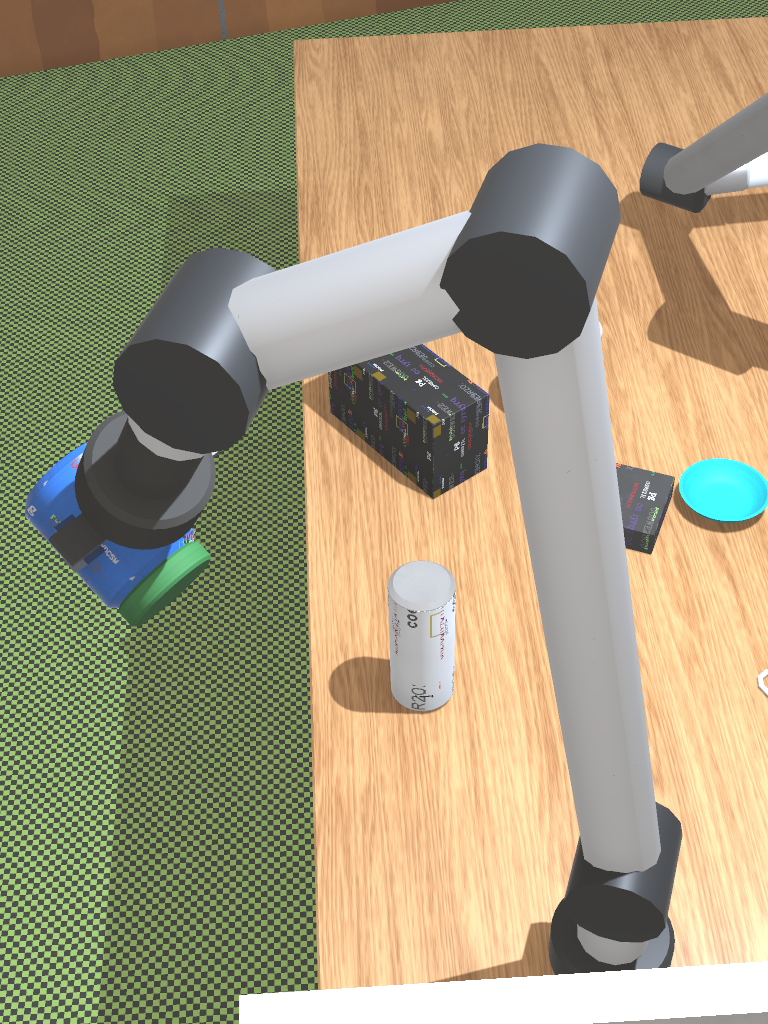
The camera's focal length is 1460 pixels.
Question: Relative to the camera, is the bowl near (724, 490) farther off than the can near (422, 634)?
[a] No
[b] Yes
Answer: [b] Yes

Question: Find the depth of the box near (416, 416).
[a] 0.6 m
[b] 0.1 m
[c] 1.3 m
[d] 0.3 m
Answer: [c] 1.3 m

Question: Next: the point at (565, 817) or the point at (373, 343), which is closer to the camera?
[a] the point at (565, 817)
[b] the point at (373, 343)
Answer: [b] the point at (373, 343)

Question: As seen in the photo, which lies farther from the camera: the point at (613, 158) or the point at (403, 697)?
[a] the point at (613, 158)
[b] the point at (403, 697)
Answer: [a] the point at (613, 158)

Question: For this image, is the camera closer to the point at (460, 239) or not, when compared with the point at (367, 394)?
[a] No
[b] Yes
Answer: [b] Yes

